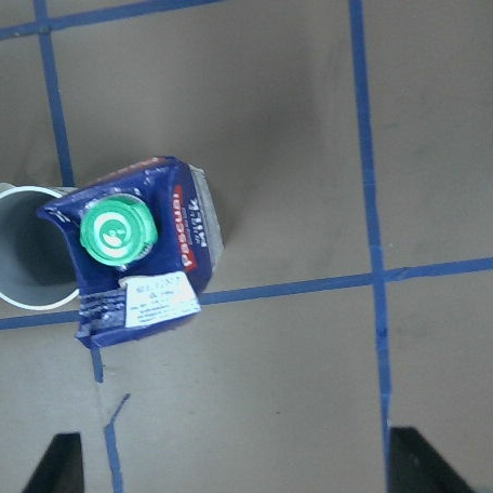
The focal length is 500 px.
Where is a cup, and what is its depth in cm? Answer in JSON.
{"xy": [21, 249], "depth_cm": 38.4}
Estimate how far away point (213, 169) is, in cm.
40.5
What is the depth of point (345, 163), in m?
0.398
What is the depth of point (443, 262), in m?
0.405
